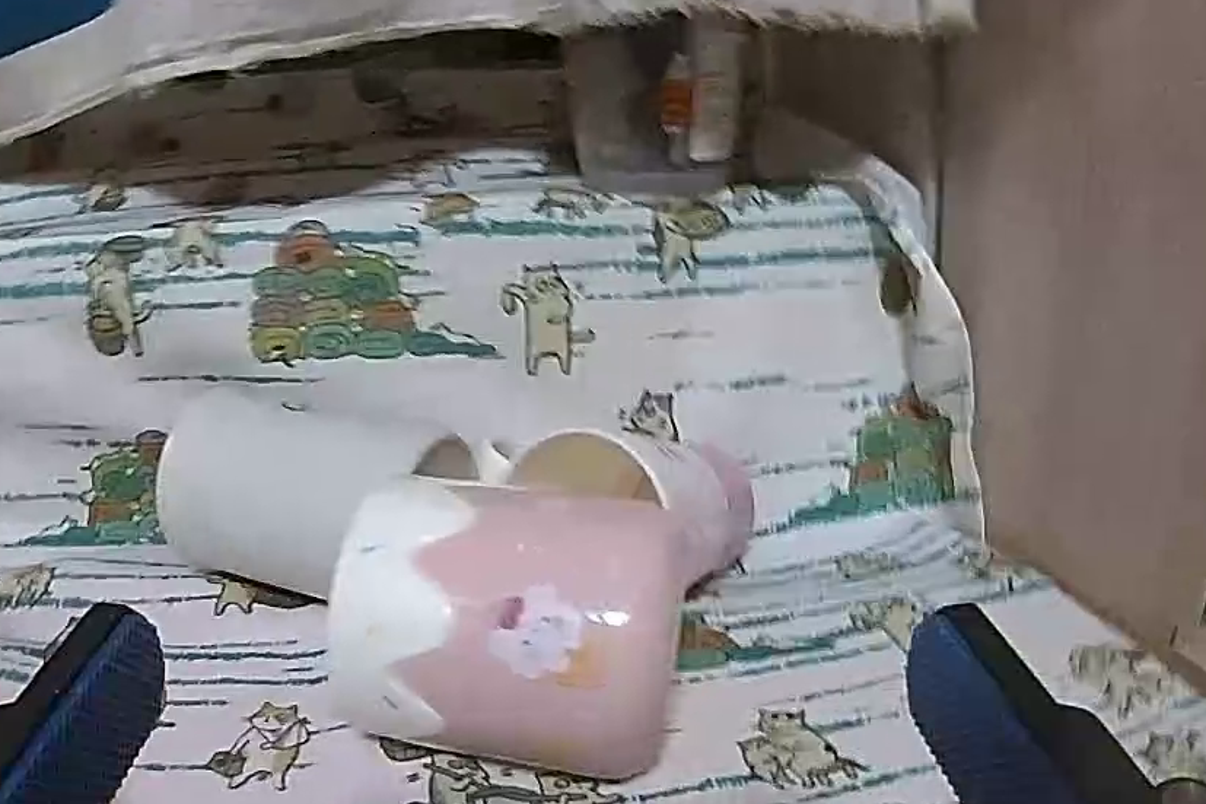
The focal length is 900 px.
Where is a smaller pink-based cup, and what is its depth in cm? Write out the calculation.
Position in the image: (493, 619)
Edge pixels: (328, 604), (675, 646)
Apparent size = √((675 − 328)² + (646 − 604)²) = 350 px
True size ≈ 9.4 cm
Distance from the camera = focal length × true size / apparent size = 900 × 9.4 / 350 = 24.2 cm
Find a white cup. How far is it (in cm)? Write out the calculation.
Position in the image: (258, 482)
Edge pixels: (296, 592), (325, 412)
Apparent size = √((325 − 296)² + (592 − 412)²) = 182 px
True size ≈ 7.3 cm
Distance from the camera = focal length × true size / apparent size = 900 × 7.3 / 182 = 36.1 cm
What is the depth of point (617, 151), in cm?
40.9
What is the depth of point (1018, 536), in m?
0.375
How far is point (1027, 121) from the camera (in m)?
0.351
